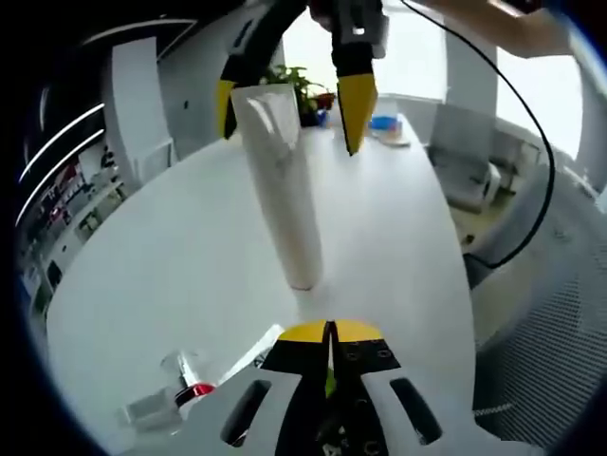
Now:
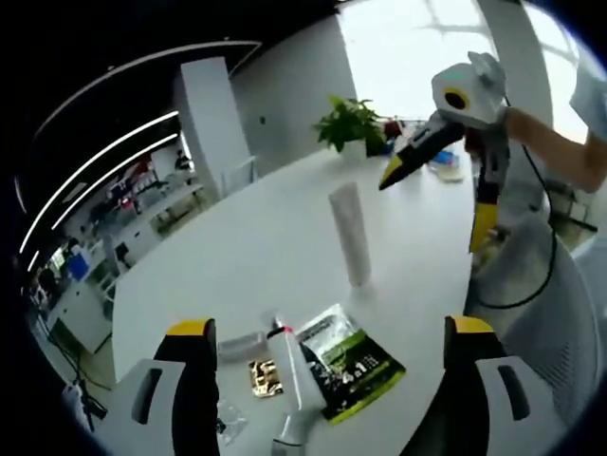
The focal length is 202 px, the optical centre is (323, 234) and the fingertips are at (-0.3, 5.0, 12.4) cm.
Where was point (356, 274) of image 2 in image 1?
[299, 273]
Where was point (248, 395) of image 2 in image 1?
out of view
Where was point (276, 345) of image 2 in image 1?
[190, 415]
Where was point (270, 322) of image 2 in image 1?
[177, 373]
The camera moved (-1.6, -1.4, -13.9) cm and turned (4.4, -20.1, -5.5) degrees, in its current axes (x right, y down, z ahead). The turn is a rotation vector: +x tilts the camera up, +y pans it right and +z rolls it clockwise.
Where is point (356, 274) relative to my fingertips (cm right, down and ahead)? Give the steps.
Match in image 1: (299, 273)
Lens distortion: small
With the camera's turn undone = (299, 273) rotated by (-4.4, 20.1, 5.5) degrees = (366, 291)
Shift in y = 291 - 274 = 17 px
Pixels from centre = 291 - 234 = 57 px
Depth = (focal length · move down - pixels from centre · move ahead) / shift = (202 · (-1.4) - 57 · (-13.9)) / 17 = (-282.8 - (-792.3)) / 17 = 509.5 / 17 = 30.0 cm
Right of the camera = (x - centre x) · depth / focal length = (356 - 323) · 30.0 / 202 = 4.9 cm
Down from the camera = (y - centre y) · depth / focal length = (274 - 234) · 30.0 / 202 = 5.9 cm
From the fingertips = (right, down, depth) - fingertips = (4.9, 5.9, 30.0) - (-0.3, 5.0, 12.4) = (5.2, 0.9, 17.6) cm
Is that point where the fingertips would close? no
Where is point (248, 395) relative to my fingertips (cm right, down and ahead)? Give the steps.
Match in image 1: out of view, so can't triangulate
Depth ≈ 20.2 cm
Right of the camera ≈ -10.7 cm
Down from the camera ≈ 22.9 cm
From the fingertips = (right, down, depth) - fingertips = (-10.7, 22.9, 20.2) - (-0.3, 5.0, 12.4) = (-10.4, 17.9, 7.8) cm
Is that point where the fingertips would close? no
